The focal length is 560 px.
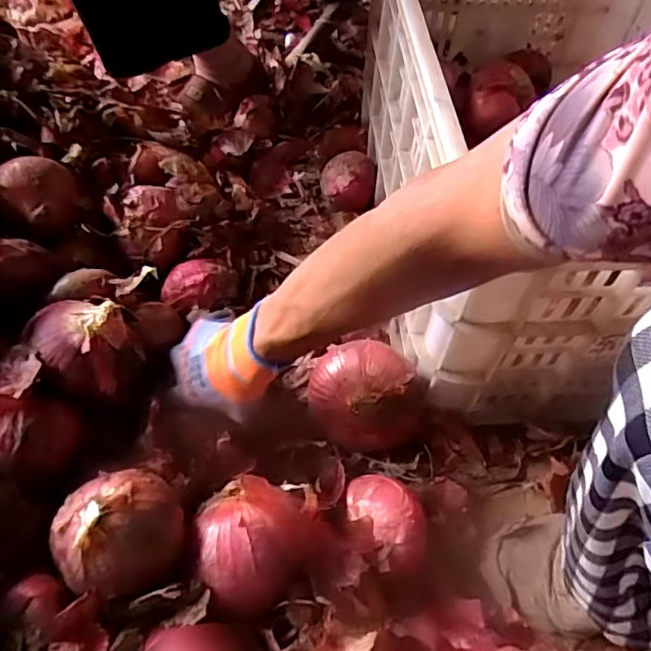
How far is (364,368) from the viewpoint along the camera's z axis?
495 millimetres

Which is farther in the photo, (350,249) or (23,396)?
(23,396)

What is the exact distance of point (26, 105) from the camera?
0.585 meters

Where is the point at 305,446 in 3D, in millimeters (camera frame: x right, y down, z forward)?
(-18, 111, 522)

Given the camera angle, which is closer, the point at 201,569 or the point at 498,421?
the point at 201,569

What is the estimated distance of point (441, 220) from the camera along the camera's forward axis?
25.6 cm

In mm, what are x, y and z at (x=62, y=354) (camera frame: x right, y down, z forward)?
(-204, 22, 440)

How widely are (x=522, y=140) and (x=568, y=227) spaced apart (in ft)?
0.131

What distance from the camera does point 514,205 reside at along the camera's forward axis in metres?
0.221

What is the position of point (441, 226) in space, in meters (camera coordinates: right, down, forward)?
(0.054, -0.047, 0.257)

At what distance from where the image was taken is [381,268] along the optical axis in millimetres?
284

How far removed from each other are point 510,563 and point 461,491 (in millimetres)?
71

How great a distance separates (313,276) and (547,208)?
5.99 inches

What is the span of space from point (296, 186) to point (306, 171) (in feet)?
0.142

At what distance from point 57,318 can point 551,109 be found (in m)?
0.404

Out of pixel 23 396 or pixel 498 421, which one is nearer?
pixel 23 396

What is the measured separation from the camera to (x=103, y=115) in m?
0.671

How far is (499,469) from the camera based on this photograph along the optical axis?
53.5 centimetres

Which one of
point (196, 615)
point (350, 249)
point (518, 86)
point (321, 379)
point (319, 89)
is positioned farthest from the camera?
point (319, 89)

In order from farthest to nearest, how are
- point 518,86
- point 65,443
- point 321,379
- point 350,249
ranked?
point 518,86, point 321,379, point 65,443, point 350,249

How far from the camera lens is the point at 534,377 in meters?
0.500

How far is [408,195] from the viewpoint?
0.269m

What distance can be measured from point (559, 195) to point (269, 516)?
0.315 m
